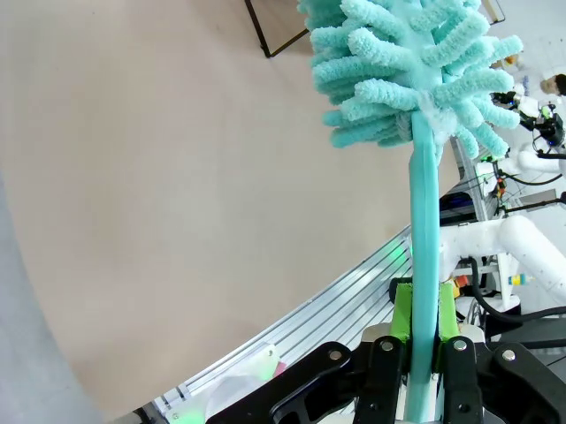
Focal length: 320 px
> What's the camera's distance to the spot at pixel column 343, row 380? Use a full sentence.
From the viewpoint of this photo, the spot at pixel column 343, row 380 is 9.4 cm away.
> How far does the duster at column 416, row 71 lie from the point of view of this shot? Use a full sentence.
The duster at column 416, row 71 lies at roughly 10.5 cm from the camera.
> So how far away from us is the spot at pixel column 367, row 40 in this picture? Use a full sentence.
The distance from the camera to the spot at pixel column 367, row 40 is 9.7 cm.
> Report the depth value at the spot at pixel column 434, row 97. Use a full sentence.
The spot at pixel column 434, row 97 appears at a camera distance of 10.4 cm.
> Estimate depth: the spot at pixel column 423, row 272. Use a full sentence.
Looking through the camera, the spot at pixel column 423, row 272 is about 10.7 cm away.
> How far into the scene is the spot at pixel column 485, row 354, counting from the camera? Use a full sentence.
The spot at pixel column 485, row 354 appears at a camera distance of 8.7 cm.
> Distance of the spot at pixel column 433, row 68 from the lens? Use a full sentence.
In this image, the depth of the spot at pixel column 433, row 68 is roughly 10.4 cm.
